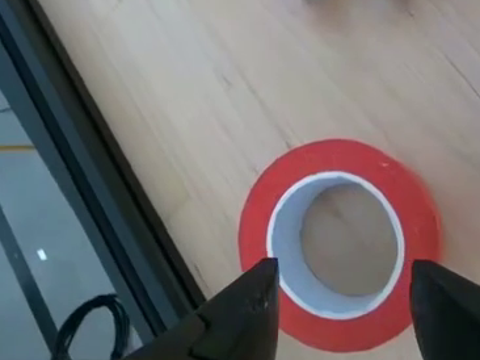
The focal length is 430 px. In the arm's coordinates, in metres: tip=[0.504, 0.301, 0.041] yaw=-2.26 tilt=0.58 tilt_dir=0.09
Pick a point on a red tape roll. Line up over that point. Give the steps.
Red tape roll: at (339, 244)
Going straight down, the gripper lands at: (376, 260)
Gap right in the picture ≈ -0.012 m
Gap up in the picture ≈ 0.005 m
Picture right, in the arm's axes = (cos(yaw), sin(yaw)) = (cos(-2.26), sin(-2.26)) = (-0.636, -0.772)
Picture up, in the arm's axes = (-sin(yaw), cos(yaw)) = (0.772, -0.636)
Move = gap right × picture right + gap up × picture up = -0.012 × (-0.636, -0.772) + 0.005 × (0.772, -0.636) = (0.011, 0.006) m
Goal = tip + move = (0.504, 0.301) + (0.011, 0.006) = (0.515, 0.307) m
Distance to move = √(0.011² + 0.006²) = 0.013 m
Already lined up (within 0.02 m)? 0.013 < 0.02, so yes
